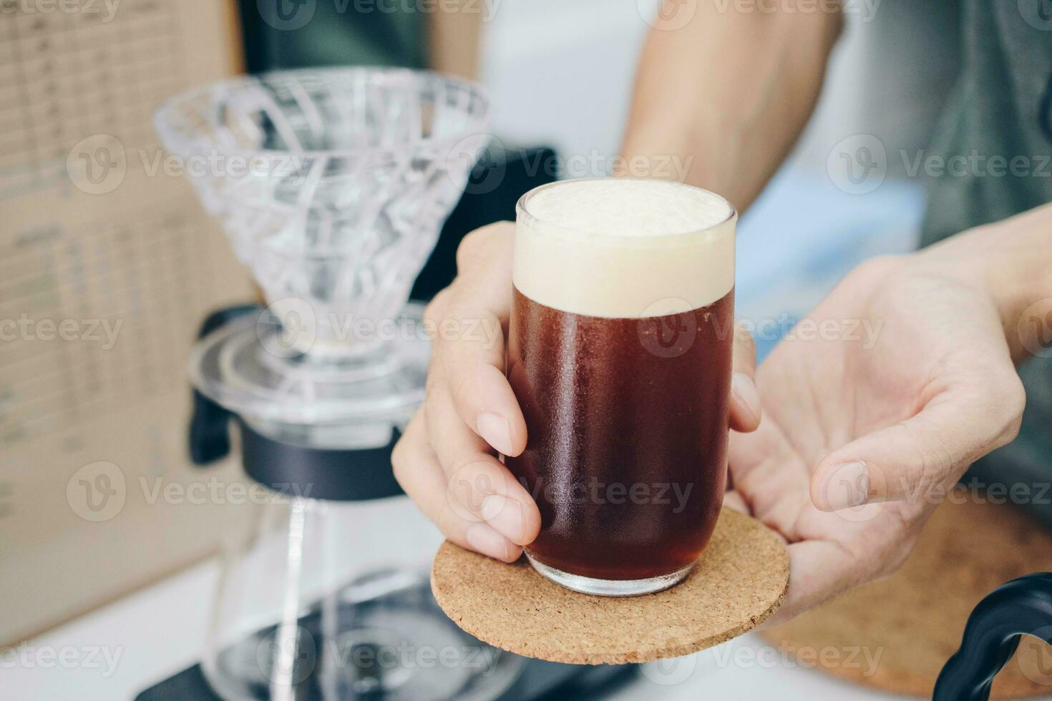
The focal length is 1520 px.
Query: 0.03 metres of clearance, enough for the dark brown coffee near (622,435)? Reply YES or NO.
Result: NO
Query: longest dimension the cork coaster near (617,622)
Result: 0.098 metres
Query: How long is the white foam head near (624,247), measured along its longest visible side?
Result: 0.061 metres
